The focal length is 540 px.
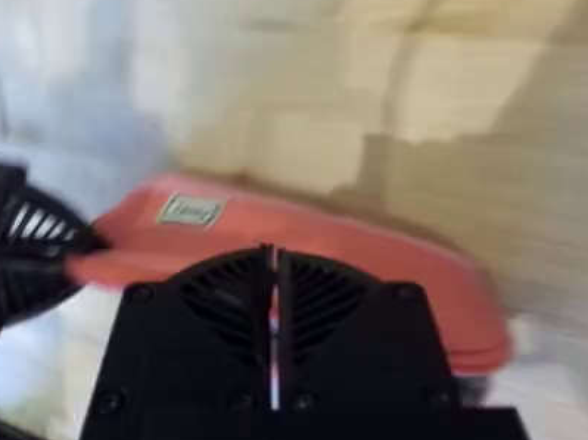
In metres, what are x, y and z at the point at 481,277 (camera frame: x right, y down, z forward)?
(0.091, 0.028, 0.268)

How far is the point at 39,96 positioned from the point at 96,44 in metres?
0.067

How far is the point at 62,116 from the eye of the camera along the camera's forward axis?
363 mm

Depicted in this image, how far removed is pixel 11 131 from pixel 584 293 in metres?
0.382

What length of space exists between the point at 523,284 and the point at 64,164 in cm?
30.6

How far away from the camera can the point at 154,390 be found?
0.113 m

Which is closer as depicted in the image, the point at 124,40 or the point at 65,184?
the point at 124,40

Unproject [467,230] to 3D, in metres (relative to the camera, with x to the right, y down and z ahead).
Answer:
(0.089, 0.005, 0.283)

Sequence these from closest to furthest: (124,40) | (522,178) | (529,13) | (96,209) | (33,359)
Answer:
(529,13) → (522,178) → (124,40) → (96,209) → (33,359)

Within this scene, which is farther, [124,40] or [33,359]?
[33,359]

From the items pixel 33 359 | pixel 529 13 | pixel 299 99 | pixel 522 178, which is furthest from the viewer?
pixel 33 359

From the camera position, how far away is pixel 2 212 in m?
0.260

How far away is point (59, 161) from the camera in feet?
1.240

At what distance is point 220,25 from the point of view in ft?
0.975

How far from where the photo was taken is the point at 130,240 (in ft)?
0.969

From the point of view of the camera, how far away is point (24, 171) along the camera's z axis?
266 mm

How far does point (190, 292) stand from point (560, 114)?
7.51 inches

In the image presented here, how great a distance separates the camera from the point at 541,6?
23.8 centimetres

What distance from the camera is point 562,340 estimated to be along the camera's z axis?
11.18 inches

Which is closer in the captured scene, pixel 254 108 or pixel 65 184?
pixel 254 108

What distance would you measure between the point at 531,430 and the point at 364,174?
0.561 ft

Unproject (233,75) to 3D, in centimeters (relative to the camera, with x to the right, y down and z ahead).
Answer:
(-3.5, -8.2, 30.4)

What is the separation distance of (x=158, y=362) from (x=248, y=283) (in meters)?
0.046
